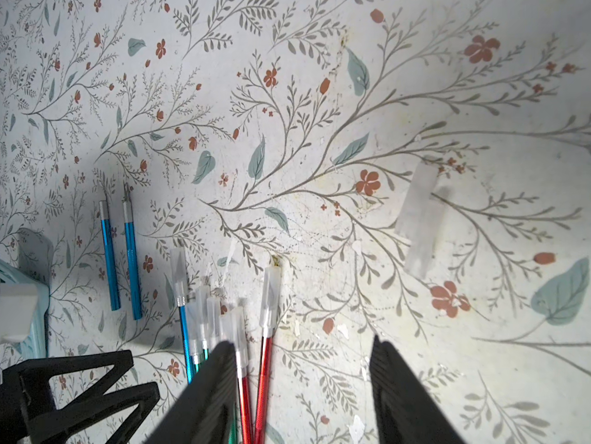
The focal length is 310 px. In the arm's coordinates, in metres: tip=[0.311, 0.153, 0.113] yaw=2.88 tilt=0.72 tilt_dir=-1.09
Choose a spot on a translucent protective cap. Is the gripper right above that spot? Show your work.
Translucent protective cap: pixel (177, 256)
Going straight down, the gripper lands at: (396, 283)
Gap right in the image ≈ -0.199 m
Gap up in the image ≈ -0.004 m
Image right, in the arm's axes = (cos(yaw), sin(yaw)) = (cos(2.88), sin(2.88)) = (-0.966, 0.259)
Image up, in the arm's axes = (-sin(yaw), cos(yaw)) = (-0.259, -0.966)
Move = gap right * image right + gap up * image up = -0.199 * (-0.966, 0.259) + (-0.004) * (-0.259, -0.966) = (0.193, -0.048) m
New position = tip + move = (0.311, 0.153) + (0.193, -0.048) = (0.504, 0.105) m
Distance to move = sqrt(0.193^2 + (-0.048)^2) = 0.199 m
Lined up (within 0.02 m)? 0.199 >= 0.02, so no
